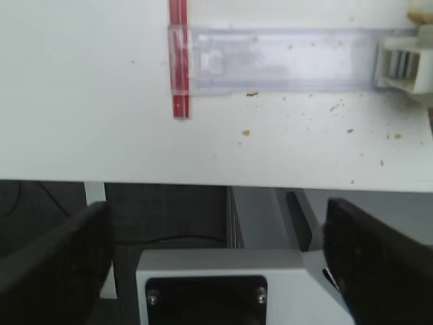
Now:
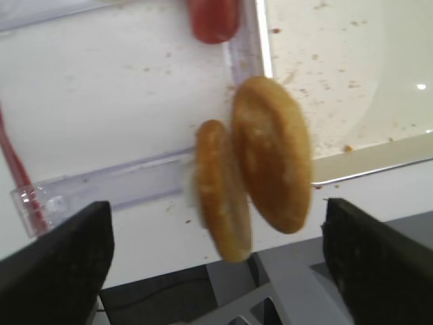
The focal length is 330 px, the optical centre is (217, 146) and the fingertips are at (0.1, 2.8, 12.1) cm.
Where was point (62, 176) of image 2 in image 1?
[227, 24]
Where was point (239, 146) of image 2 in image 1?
out of view
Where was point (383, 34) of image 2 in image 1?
out of view
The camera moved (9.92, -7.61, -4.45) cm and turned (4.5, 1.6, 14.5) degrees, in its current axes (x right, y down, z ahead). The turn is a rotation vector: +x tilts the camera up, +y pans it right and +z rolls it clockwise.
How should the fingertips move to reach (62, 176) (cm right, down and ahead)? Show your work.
Same point in image 1: (227, 24)
Lens distortion: small
With the camera's turn undone = (227, 24) rotated by (-4.5, -1.6, -14.5) degrees = (191, 55)
Parallax in x = 191 - 62 = 129 px
Pixels from centre = 191 - 217 = -26 px
Depth = (focal length * move right - pixels from centre * move ahead) / parallax = (330 * 9.92 - (-26) * (-4.45)) / 129 = (3273.6 - 115.7) / 129 = 3157.9 / 129 = 24.5 cm
Right of the camera ≈ -11.3 cm
Down from the camera ≈ 2.2 cm
Offset = (right, down, depth) - fingertips = (-11.3, 2.2, 24.5) - (0.1, 2.8, 12.1) = (-11.4, -0.6, 12.4) cm
Would closing now pinch that exact spot? no
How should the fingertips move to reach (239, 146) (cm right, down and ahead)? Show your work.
Same point in image 1: out of view, so can't triangulate
Depth by eye ≈ 21.1 cm
Right of the camera = (x - centre x) * depth / focal length = (239 - 217) * 21.1 / 330 = 1.4 cm
Down from the camera = (y - centre y) * depth / focal length = (146 - 146) * 21.1 / 330 = 0.0 cm
Offset = (right, down, depth) - fingertips = (1.4, 0.0, 21.1) - (0.1, 2.8, 12.1) = (1.3, -2.8, 9.0) cm
Would closing now pinch that exact spot? no
